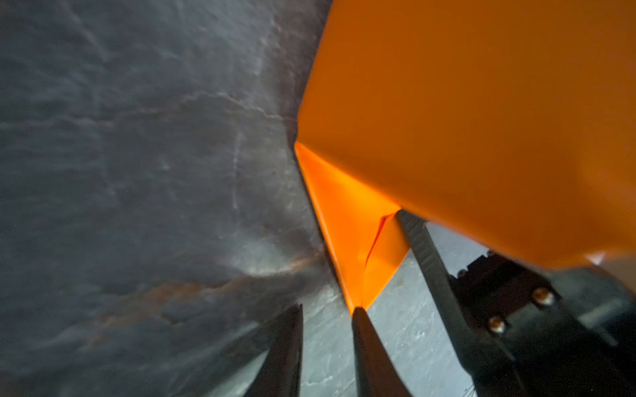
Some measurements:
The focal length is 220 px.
- How much farther from the viewer is point (x=417, y=349) than point (x=69, y=97) (mm)?
- Roughly 166 mm.
- How far is point (x=264, y=313) away from point (x=417, y=349) (mm)?
- Roughly 190 mm.
- Measure point (x=69, y=97) to point (x=217, y=108), straight line. Give it in mm.
- Roughly 27 mm.
